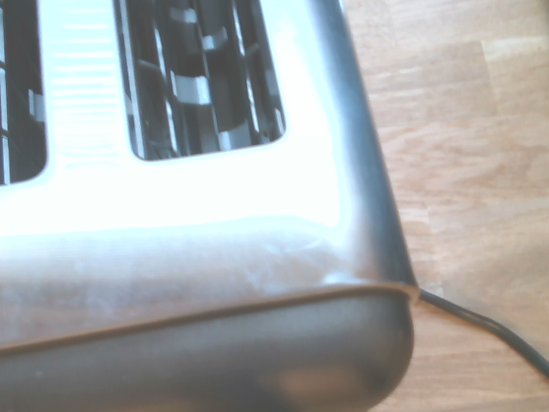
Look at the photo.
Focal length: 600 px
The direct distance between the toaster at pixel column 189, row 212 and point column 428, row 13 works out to 11.5 inches.
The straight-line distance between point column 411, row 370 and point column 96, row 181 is 8.4 inches.
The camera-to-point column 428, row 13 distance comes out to 14.7 inches.
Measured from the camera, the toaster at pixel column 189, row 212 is 5.2 inches away.
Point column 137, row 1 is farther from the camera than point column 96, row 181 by 2.0 inches.
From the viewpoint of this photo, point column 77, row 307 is 5.0 inches away.
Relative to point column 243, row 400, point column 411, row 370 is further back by 6.6 inches.
